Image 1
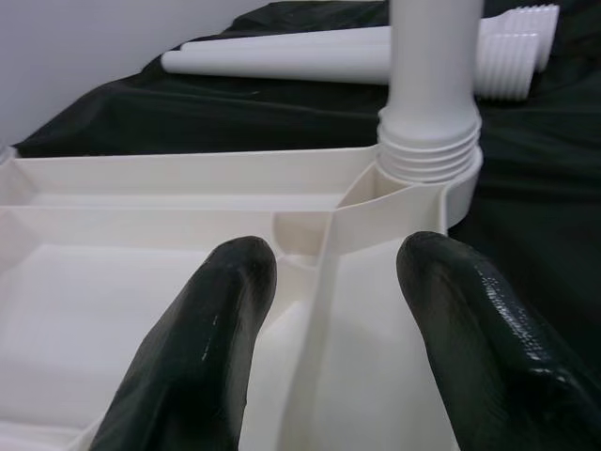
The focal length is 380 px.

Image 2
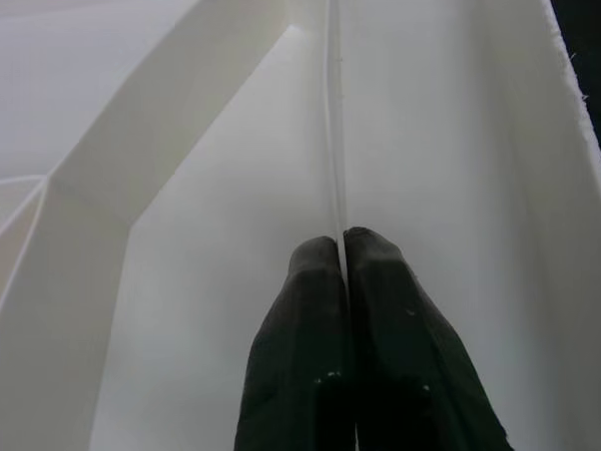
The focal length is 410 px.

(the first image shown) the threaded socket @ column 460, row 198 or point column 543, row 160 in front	The threaded socket @ column 460, row 198.
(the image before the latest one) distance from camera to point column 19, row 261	24 cm.
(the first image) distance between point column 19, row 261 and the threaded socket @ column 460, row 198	27 cm.
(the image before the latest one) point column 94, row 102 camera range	40 cm.
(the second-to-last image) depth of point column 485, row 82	28 cm.
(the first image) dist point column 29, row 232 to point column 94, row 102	20 cm.
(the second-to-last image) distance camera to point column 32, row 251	25 cm.
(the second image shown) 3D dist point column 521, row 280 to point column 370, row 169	5 cm.
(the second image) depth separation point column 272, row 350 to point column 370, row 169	6 cm.
